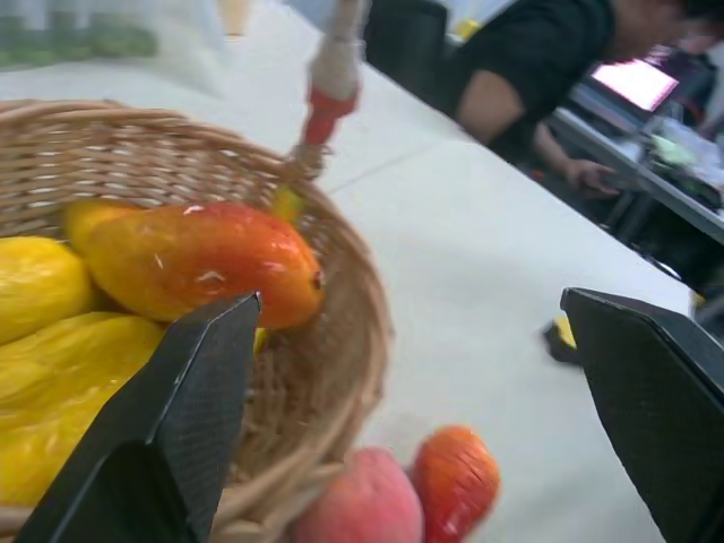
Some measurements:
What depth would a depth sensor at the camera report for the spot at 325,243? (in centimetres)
Approx. 24.3 centimeters
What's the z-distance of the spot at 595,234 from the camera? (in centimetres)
Approx. 62.1 centimeters
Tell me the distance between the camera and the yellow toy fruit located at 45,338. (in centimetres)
Approx. 16.5 centimeters
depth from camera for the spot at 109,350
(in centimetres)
Approx. 17.3 centimeters
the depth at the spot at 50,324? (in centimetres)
Approx. 18.2 centimeters
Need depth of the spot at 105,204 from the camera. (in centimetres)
Approx. 23.2 centimeters
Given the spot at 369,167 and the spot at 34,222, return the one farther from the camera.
The spot at 369,167
